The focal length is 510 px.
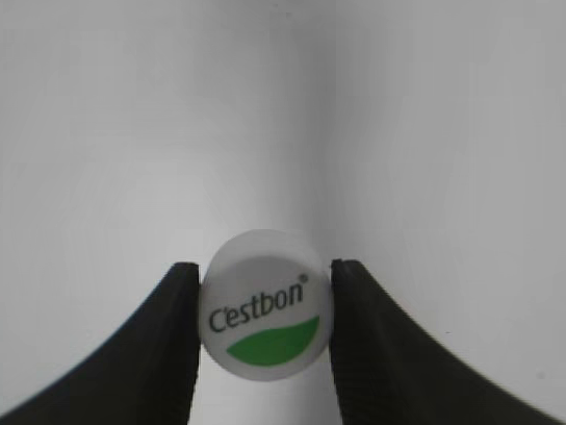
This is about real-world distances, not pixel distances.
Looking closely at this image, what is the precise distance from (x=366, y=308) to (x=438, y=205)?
218 mm

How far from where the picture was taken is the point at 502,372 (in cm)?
33.0

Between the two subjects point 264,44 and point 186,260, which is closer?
point 264,44

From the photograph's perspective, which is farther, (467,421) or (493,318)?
(493,318)

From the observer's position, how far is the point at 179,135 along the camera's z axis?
0.275 metres

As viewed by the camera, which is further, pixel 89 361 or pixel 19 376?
pixel 19 376

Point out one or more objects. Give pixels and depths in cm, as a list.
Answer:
- white cap (265, 318): 10.4 cm

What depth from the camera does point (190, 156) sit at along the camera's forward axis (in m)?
0.279

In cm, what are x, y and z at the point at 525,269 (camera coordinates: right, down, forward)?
(14.6, 3.4, 31.4)

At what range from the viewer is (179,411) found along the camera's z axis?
0.317 feet

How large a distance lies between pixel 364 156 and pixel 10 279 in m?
0.210

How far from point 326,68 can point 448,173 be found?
0.093 m

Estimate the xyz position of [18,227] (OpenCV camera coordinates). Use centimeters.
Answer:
(-14.5, 0.8, 28.0)

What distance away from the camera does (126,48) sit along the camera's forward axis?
0.859 ft

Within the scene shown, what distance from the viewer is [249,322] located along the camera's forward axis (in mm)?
104

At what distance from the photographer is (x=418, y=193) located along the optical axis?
29.6 cm

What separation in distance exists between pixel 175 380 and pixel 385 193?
0.722 feet

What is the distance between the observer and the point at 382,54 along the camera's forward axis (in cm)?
27.4
